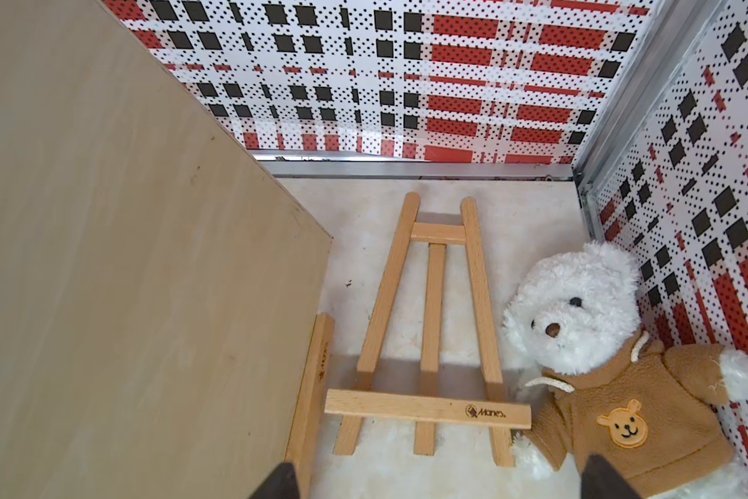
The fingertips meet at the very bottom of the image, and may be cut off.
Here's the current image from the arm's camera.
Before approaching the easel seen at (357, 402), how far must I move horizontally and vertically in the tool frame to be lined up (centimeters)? Go 7.2 cm left and 19.7 cm down.
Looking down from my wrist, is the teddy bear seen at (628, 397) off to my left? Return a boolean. false
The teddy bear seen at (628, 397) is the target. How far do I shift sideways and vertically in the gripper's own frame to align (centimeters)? Move 16.9 cm right and 17.8 cm down.
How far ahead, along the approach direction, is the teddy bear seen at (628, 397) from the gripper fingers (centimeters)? 21.1 cm in the pointing direction.
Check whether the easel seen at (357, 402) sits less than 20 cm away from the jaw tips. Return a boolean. false
